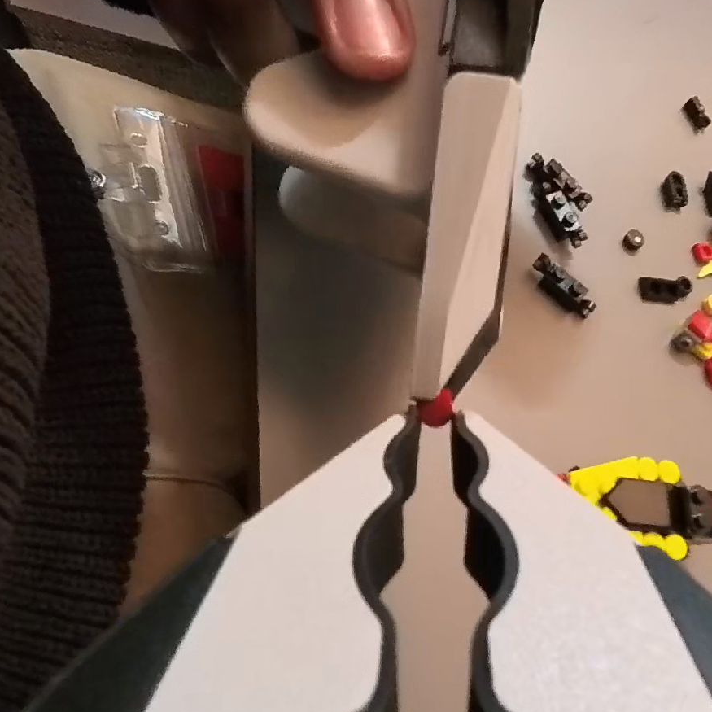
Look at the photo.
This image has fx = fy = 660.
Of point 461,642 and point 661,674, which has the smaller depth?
point 661,674
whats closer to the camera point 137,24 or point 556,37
point 556,37
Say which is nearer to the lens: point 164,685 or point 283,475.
point 164,685
